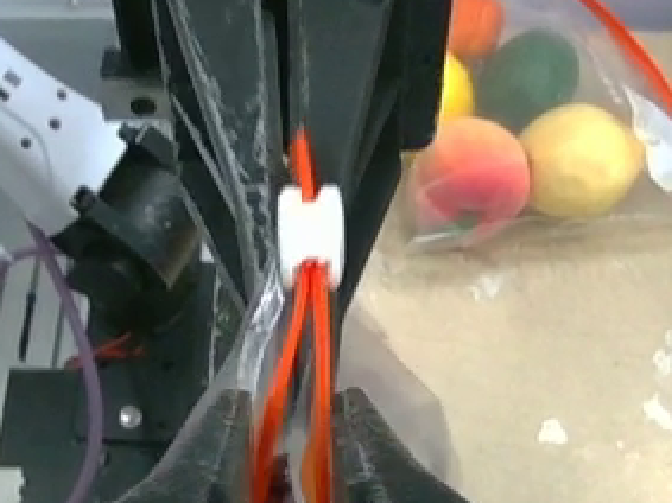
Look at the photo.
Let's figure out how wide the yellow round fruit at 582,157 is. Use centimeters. Just about 7.5 cm.
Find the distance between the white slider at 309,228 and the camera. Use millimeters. That's 160 mm.
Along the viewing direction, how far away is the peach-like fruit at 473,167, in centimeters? 58.3 cm or so.
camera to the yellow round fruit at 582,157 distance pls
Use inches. Close to 23.6 in.
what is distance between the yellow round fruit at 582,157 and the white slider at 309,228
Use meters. About 0.481 m.
